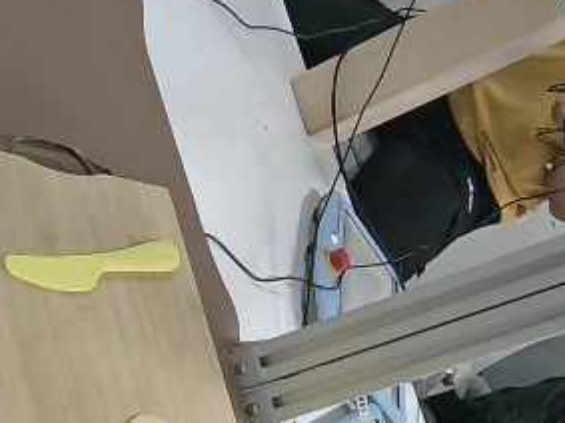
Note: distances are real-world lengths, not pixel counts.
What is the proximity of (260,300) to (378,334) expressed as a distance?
1.288 ft

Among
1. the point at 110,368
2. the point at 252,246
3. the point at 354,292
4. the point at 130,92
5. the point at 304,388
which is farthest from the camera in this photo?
the point at 354,292

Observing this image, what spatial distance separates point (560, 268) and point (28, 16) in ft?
1.308

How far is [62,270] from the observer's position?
537 mm

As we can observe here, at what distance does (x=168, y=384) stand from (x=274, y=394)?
117mm

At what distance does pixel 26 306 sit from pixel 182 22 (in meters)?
0.691

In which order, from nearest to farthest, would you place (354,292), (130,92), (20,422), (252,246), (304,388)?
1. (20,422)
2. (304,388)
3. (130,92)
4. (252,246)
5. (354,292)

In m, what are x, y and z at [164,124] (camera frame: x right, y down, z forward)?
(-0.097, -0.071, 0.766)

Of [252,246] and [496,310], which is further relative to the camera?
[252,246]

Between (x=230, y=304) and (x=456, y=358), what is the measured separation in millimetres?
192

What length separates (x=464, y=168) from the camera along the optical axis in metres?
1.664

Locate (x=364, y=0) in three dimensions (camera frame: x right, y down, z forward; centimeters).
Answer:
(14.5, -37.1, 167.5)

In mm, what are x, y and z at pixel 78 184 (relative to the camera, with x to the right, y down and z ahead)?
(-130, -17, 590)

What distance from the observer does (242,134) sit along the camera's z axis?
1.171 m

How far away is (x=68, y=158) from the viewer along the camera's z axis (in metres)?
0.620

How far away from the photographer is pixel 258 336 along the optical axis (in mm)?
1000

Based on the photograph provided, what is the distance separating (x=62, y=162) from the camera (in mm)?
610

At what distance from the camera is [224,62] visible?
1.208 meters

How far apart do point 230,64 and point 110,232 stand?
2.140 ft

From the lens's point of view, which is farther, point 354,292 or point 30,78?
point 354,292

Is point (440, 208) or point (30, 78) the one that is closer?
point (30, 78)

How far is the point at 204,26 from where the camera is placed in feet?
3.907

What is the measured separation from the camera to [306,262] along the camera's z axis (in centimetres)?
119.2
